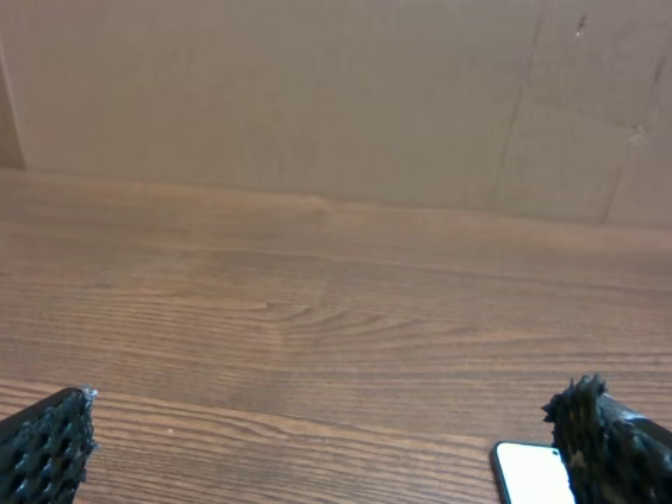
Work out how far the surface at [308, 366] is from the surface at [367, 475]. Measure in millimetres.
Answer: 96
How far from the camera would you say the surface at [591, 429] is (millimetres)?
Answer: 79
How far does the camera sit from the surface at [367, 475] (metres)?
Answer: 0.271
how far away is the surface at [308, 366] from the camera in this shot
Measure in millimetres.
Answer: 346
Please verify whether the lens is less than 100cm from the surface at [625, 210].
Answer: Yes
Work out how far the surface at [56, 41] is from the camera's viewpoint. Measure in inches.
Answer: 22.0
